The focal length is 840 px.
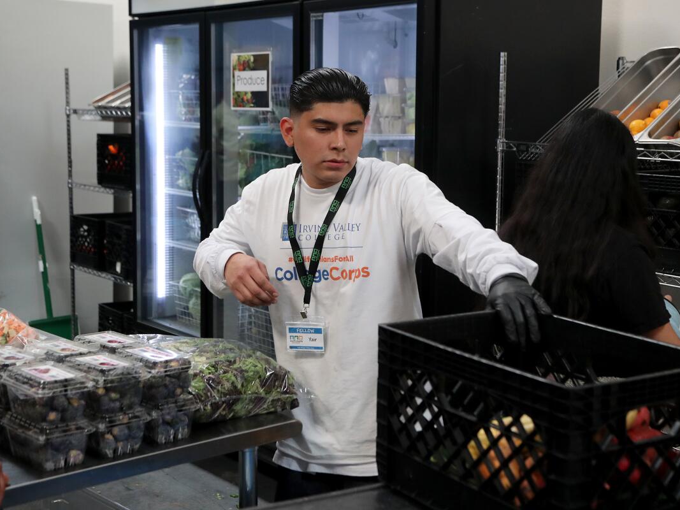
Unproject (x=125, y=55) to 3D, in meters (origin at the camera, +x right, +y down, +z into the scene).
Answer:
(-1.60, -1.49, 6.30)

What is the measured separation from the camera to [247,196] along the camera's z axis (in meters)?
2.50

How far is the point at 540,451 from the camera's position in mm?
1030

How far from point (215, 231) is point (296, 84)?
510 millimetres

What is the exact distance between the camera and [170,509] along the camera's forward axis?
3746 mm

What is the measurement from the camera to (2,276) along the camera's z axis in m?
5.86

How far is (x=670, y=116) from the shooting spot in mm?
2795

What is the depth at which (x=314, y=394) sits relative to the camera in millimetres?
2271

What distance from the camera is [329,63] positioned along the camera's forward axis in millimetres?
3728

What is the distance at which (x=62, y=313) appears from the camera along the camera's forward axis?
20.2 feet

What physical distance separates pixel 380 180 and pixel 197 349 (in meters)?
0.69

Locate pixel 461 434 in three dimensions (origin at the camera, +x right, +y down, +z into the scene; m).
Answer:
(0.17, 0.25, 1.16)

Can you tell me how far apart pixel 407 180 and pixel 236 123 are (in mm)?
2151

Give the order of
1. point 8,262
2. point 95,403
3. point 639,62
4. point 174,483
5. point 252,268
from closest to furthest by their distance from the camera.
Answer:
point 95,403, point 252,268, point 639,62, point 174,483, point 8,262

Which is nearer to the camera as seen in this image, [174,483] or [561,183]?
[561,183]

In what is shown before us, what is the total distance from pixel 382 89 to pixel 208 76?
3.24 feet

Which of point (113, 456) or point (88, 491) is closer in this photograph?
point (113, 456)

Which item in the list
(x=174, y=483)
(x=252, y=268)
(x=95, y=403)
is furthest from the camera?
(x=174, y=483)

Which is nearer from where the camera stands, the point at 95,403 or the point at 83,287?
the point at 95,403

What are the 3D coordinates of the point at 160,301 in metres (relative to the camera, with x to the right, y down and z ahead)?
(-1.05, 0.27, 4.95)

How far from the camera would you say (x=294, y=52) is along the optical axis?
11.9 feet

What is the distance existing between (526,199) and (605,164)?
24 cm

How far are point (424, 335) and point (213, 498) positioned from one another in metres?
2.75
